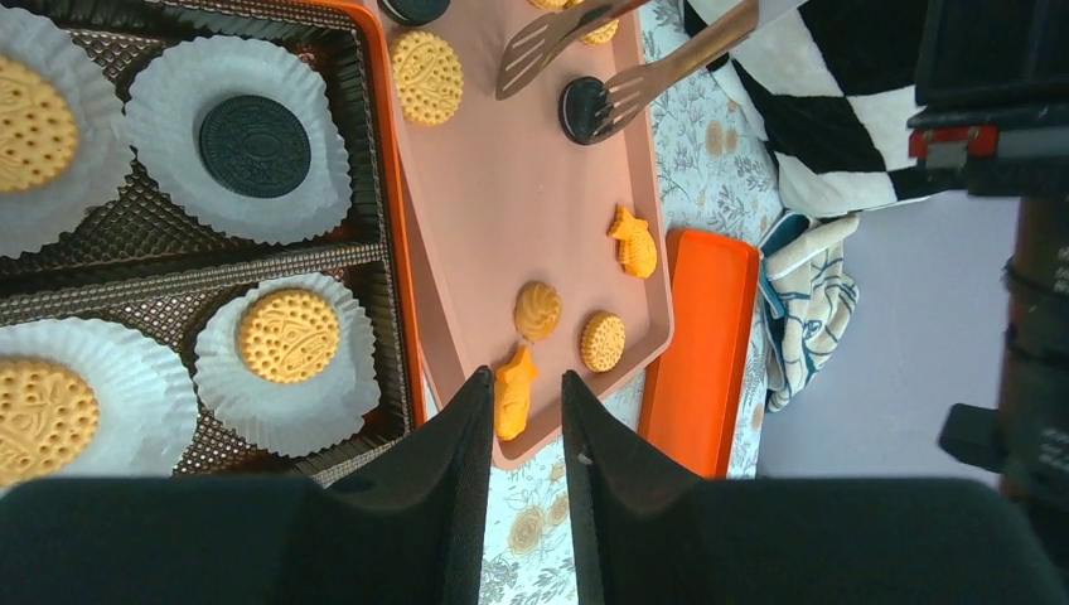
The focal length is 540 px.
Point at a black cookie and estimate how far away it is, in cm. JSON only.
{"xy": [581, 112], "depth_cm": 38.5}
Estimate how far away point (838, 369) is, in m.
0.796
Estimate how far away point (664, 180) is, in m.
0.520
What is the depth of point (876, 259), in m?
0.754
